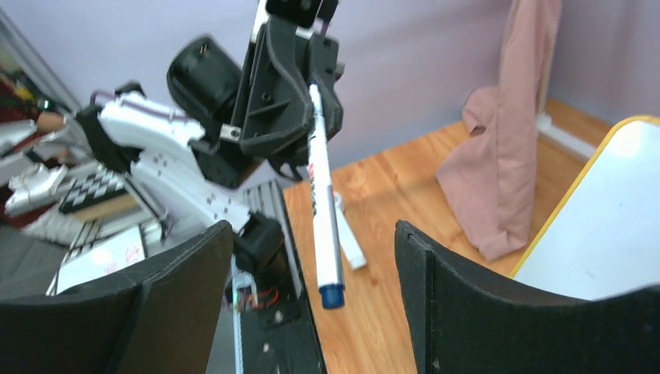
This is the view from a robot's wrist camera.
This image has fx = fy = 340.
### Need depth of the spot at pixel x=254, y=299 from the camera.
Around 0.599 m.

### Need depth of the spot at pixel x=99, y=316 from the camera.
Around 0.061 m.

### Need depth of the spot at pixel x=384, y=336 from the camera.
Around 0.494 m.

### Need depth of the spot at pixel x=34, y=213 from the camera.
Around 1.335 m.

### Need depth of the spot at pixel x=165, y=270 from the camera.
Around 0.088 m.

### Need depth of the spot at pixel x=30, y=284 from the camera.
Around 2.203 m.

